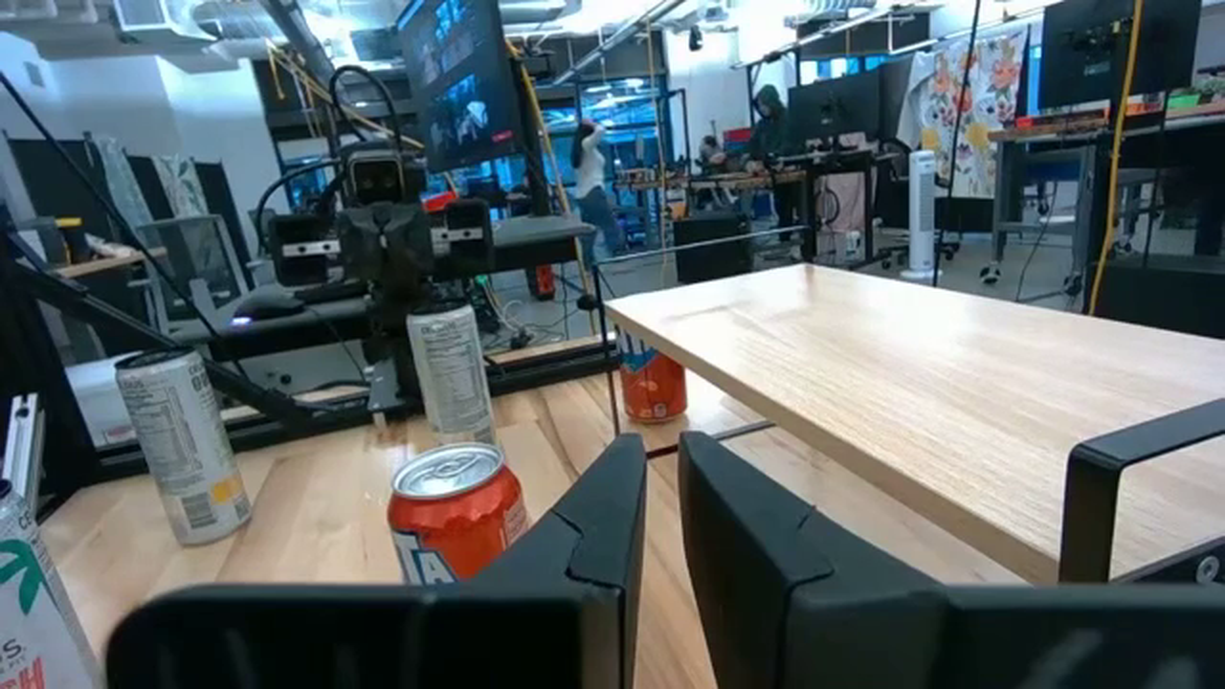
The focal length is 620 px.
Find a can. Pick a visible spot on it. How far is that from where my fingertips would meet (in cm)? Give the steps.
Where the fingertips would meet: at (668, 456), depth ≈ 10.9 cm
Can: at (163, 379), depth ≈ 46.4 cm
Ahead = object depth - fingertip depth = 46.4 - 10.9 = 35.5 cm
Right of the fingertips ≈ -34.5 cm
Down from the fingertips ≈ 0.4 cm
Straight-line distance = √(ahead² + right² + down²) = √(35.5² + (-34.5)² + 0.4²) = 49.5 cm
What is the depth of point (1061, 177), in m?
3.441
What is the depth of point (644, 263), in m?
5.059
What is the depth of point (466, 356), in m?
0.537
